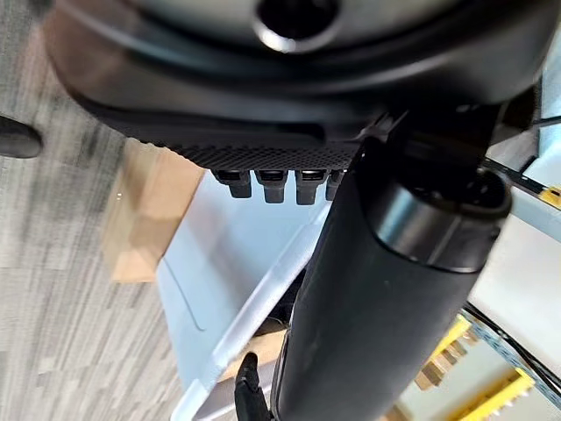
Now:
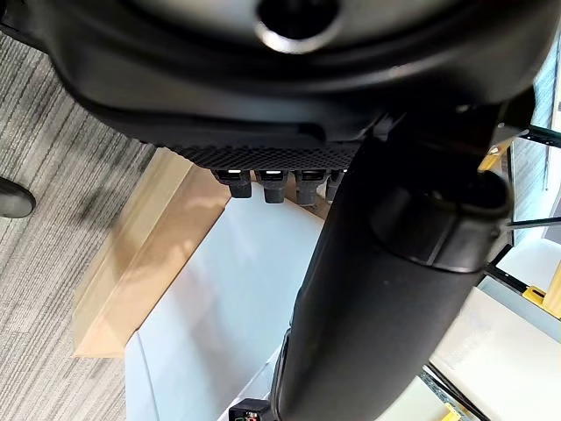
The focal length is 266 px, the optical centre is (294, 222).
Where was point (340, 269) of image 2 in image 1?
on the gripper
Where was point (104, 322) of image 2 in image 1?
[132, 251]
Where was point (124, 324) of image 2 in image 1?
[150, 251]
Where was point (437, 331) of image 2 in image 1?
on the gripper
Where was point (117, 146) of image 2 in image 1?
hidden
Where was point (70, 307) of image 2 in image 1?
[98, 243]
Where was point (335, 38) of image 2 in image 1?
on the gripper
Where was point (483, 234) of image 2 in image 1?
on the gripper
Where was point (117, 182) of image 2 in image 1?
hidden
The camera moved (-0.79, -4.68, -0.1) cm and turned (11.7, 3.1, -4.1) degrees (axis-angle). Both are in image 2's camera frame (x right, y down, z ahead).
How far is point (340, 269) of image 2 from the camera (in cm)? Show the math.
In image 1: it moves with the camera, so can't triangulate
Estimated depth ~ 6.1 cm
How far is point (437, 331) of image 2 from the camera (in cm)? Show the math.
In image 1: it moves with the camera, so can't triangulate
Estimated depth ~ 6.1 cm
